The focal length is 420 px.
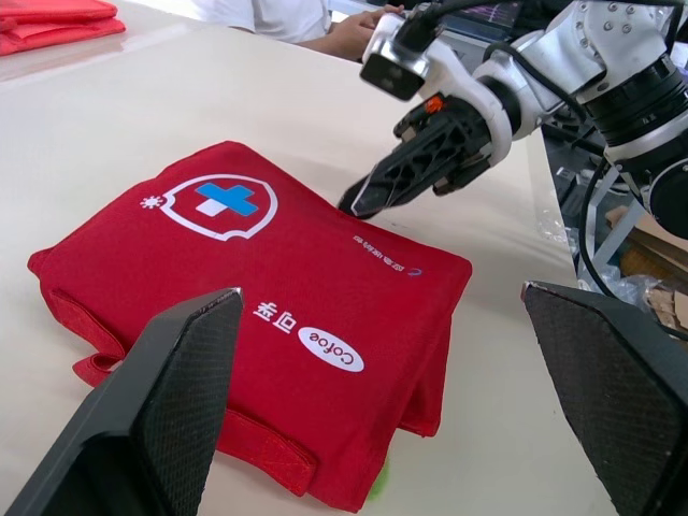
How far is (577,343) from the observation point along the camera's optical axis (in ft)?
0.266

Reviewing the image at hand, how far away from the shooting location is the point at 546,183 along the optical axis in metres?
0.476

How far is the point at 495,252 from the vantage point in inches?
14.12

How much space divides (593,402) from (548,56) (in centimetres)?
26.8

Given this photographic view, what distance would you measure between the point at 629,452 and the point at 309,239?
0.176m

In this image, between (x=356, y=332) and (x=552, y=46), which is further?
(x=552, y=46)

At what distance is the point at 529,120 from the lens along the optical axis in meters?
0.278

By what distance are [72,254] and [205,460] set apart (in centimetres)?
16.3

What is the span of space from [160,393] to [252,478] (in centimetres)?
15.5

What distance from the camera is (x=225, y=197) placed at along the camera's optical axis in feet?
0.765

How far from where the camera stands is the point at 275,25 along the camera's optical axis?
94.8cm

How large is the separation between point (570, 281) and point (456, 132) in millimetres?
174

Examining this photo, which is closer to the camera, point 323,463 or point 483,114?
point 323,463

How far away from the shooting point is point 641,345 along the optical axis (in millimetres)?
66

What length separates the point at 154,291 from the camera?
189 mm

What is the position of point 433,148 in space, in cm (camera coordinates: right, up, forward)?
(5.3, 6.7, 25.4)

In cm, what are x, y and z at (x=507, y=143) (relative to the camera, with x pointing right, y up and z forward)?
(10.3, 7.4, 26.7)

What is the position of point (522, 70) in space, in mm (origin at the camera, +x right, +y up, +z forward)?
(115, 124, 273)

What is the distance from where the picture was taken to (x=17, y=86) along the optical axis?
0.432m

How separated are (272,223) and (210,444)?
15.8cm

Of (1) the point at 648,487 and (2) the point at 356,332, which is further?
(2) the point at 356,332

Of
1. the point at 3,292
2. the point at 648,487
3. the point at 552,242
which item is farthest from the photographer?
the point at 552,242

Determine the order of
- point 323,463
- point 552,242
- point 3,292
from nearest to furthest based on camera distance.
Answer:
point 323,463, point 3,292, point 552,242
